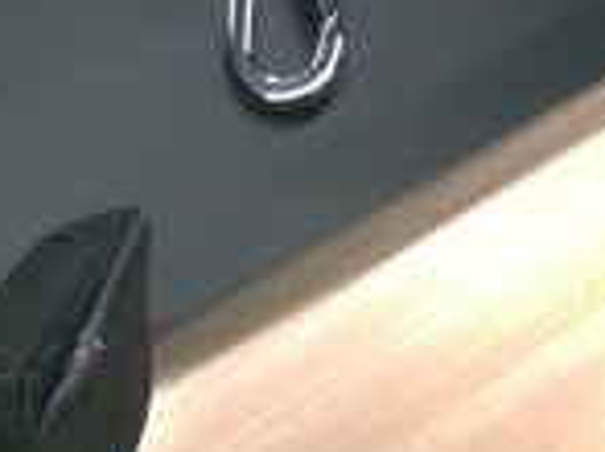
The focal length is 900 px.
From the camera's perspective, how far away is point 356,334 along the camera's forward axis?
0.172m

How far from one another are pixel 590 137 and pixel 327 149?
0.056 meters

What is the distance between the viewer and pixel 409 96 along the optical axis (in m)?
0.183

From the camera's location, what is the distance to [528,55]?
0.188 metres

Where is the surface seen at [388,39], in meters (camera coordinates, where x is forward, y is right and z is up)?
(0.185, 0.018, 0.039)

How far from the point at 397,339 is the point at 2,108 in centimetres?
8.8

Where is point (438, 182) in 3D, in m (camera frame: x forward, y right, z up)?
(0.180, 0.028, 0.009)

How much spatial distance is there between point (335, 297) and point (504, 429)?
41mm

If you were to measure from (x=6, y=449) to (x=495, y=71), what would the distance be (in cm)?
14.2

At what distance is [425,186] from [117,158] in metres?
0.061

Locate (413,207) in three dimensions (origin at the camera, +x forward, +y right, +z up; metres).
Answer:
(0.179, 0.022, 0.004)

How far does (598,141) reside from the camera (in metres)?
0.187

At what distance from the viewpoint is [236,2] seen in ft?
0.596

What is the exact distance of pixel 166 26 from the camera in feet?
0.590

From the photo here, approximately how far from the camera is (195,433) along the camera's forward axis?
164 millimetres

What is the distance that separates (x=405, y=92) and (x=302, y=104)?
0.071 feet

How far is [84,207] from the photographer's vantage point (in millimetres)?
170

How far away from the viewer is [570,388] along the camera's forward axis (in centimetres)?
17.5
